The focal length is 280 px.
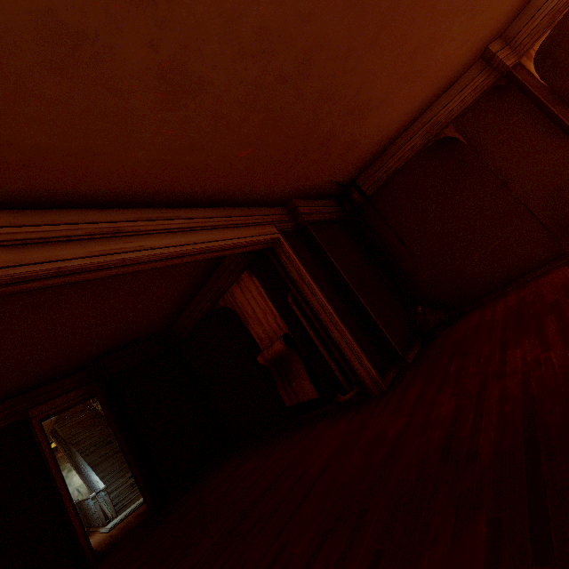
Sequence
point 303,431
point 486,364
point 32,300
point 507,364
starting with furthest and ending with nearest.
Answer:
1. point 303,431
2. point 32,300
3. point 486,364
4. point 507,364

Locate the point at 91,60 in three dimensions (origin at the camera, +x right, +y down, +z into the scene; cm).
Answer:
(-139, -161, 204)

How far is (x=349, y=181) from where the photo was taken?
6715 millimetres

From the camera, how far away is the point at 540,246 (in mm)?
5246

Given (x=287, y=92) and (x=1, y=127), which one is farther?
(x=287, y=92)

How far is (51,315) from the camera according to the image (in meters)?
4.46

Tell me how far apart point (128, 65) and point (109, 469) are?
43.0 ft

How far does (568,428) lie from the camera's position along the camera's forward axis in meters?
1.81

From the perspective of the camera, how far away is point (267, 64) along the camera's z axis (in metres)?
2.87

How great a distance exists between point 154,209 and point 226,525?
4125 millimetres

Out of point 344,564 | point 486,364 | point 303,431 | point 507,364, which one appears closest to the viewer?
point 344,564

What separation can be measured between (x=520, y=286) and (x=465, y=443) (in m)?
4.42

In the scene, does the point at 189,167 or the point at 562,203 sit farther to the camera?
the point at 562,203

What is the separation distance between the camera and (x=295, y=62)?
9.98ft

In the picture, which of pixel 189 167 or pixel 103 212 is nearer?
pixel 103 212

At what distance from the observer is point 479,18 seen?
419cm

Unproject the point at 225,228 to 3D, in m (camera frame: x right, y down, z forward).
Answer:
(-0.92, -0.86, 4.41)

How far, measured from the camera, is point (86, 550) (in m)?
5.75

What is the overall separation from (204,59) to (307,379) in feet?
16.2

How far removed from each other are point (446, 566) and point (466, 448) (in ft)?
3.09

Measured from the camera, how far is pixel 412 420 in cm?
316

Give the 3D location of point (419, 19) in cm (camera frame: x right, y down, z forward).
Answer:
(167, -328, 352)

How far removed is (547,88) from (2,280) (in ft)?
26.1
